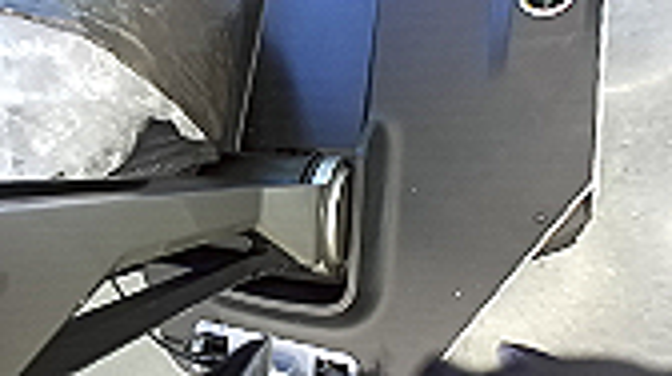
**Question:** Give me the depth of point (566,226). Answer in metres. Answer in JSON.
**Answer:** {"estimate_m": 0.347}

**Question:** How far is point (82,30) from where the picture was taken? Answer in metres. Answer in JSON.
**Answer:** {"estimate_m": 0.240}

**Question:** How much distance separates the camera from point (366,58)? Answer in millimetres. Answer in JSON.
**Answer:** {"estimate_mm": 380}

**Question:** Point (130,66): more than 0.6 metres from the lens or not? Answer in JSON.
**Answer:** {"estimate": false}

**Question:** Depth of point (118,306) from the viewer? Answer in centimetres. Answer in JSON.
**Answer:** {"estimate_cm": 17.6}

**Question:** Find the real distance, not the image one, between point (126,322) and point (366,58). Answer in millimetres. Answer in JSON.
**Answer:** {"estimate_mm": 319}

